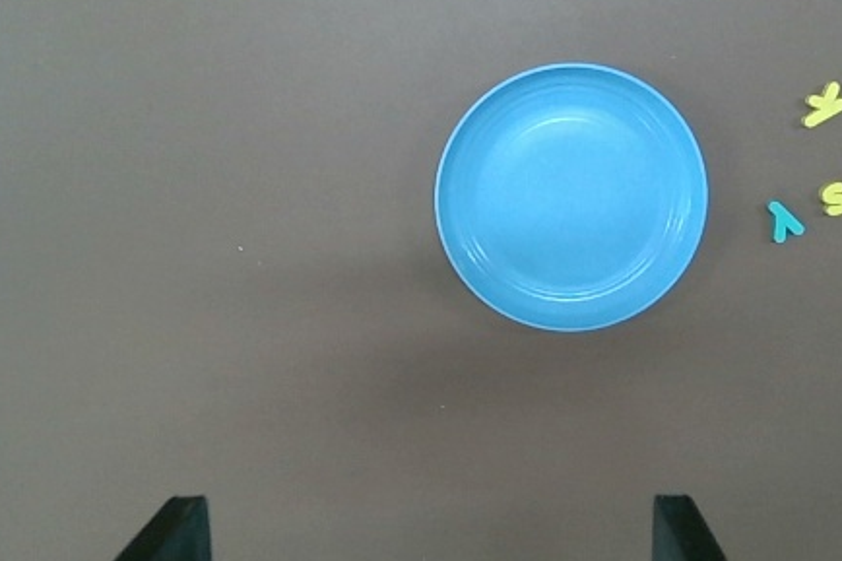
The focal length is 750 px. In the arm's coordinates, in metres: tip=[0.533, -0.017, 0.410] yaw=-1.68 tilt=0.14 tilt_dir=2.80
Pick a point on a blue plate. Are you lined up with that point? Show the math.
Blue plate: pixel (573, 181)
Spot straight below the gripper: (484, 191)
Gap right in the picture ≈ 0.067 m
Gap up in the picture ≈ 0.005 m
Picture right, in the arm's axes = (cos(yaw), sin(yaw)) = (cos(-1.68), sin(-1.68)) = (-0.109, -0.994)
Picture up, in the arm's axes = (-sin(yaw), cos(yaw)) = (0.994, -0.109)
Move = gap right × picture right + gap up × picture up = 0.067 × (-0.109, -0.994) + 0.005 × (0.994, -0.109) = (-0.002, -0.067) m
New position = tip + move = (0.533, -0.017) + (-0.002, -0.067) = (0.531, -0.084) m
Length of the move = √((-0.002)² + (-0.067)²) = 0.067 m
Lined up (within 0.02 m)? 0.067 ≥ 0.02, so no
